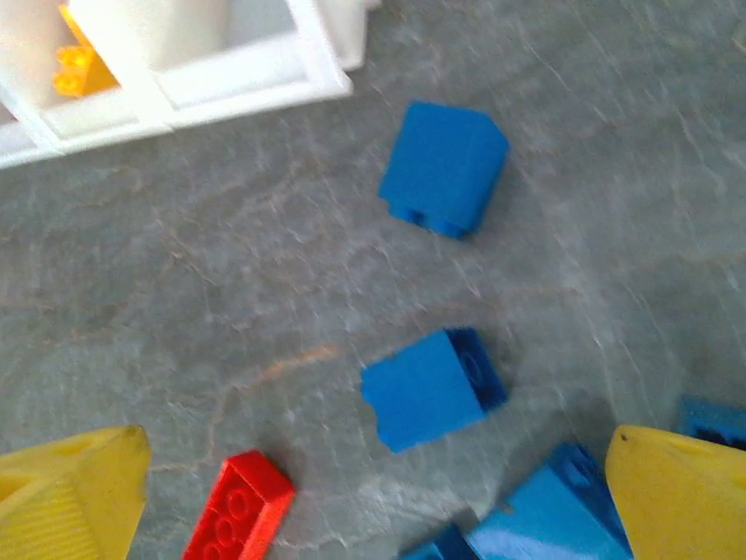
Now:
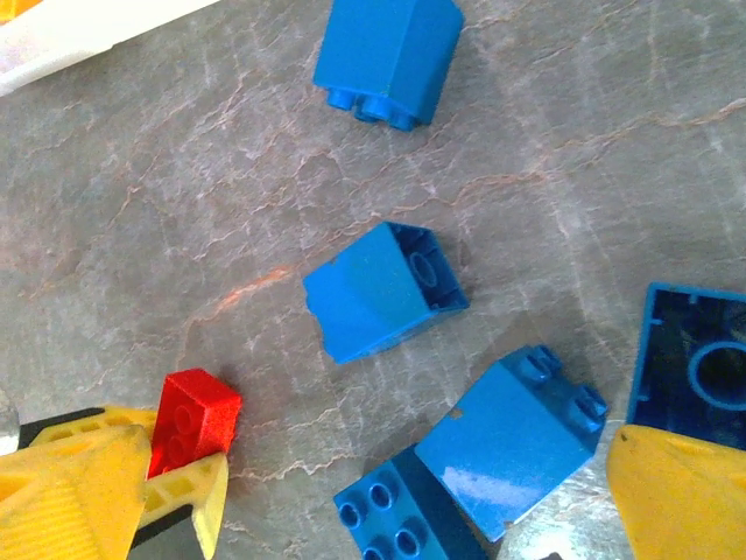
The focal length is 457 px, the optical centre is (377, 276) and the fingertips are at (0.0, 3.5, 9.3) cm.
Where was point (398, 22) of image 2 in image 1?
[460, 157]
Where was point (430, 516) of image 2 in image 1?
out of view
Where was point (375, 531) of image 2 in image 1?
out of view
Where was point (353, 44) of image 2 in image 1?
[418, 170]
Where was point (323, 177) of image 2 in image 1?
[372, 268]
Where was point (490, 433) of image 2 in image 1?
[539, 528]
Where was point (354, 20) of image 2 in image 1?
[419, 148]
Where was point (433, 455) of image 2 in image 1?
[483, 544]
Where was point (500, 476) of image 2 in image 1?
out of view
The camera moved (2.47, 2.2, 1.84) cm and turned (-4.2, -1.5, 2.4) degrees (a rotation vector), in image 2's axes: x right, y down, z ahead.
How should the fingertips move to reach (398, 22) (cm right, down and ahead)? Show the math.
Match in image 1: (460, 157)
Lens distortion: small
Without the rotation = (460, 157) rotated by (4.2, 1.5, -2.4) degrees = (469, 116)
Disparity in y = 116 - 22 = 94 px
Pixels from centre = 116 - 276 = -160 px
Depth = (focal length * move down - pixels from centre * move ahead) / disparity = (457 * 2.2 - (-160) * 1.84) / 94 = (1005.4 - (-294.4)) / 94 = 1299.8 / 94 = 13.8 cm
Right of the camera = (x - centre x) * depth / focal length = (398 - 377) * 13.8 / 457 = 0.6 cm
Down from the camera = (y - centre y) * depth / focal length = (22 - 276) * 13.8 / 457 = -7.7 cm
From the fingertips = (right, down, depth) - fingertips = (0.6, -7.7, 13.8) - (0.0, 3.5, 9.3) = (0.6, -11.2, 4.5) cm
Between the fingers? no
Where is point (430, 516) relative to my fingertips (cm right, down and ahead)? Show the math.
Match in image 1: out of view, so can't triangulate
Estimated depth ~ 14.7 cm
Right of the camera = (x - centre x) * depth / focal length = (430 - 377) * 14.7 / 457 = 1.7 cm
Down from the camera = (y - centre y) * depth / focal length = (516 - 276) * 14.7 / 457 = 7.7 cm
From the fingertips = (right, down, depth) - fingertips = (1.7, 7.7, 14.7) - (0.0, 3.5, 9.3) = (1.7, 4.2, 5.4) cm
Between the fingers? no
